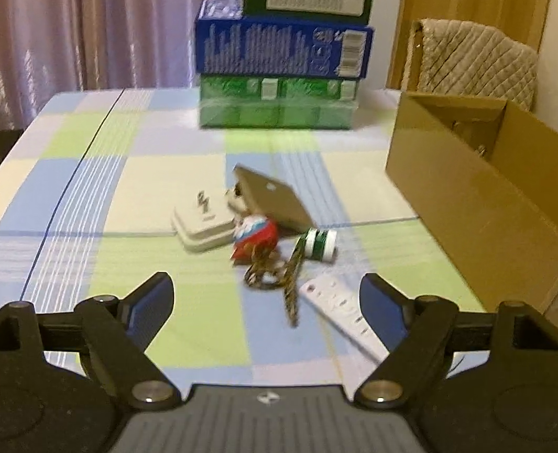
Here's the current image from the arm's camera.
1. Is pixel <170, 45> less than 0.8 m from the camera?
no
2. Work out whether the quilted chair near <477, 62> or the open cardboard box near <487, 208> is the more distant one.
the quilted chair
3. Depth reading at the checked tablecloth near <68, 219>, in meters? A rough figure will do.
0.42 m
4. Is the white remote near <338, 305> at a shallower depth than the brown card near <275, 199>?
yes
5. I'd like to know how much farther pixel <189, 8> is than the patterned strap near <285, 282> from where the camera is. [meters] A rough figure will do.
0.95 m
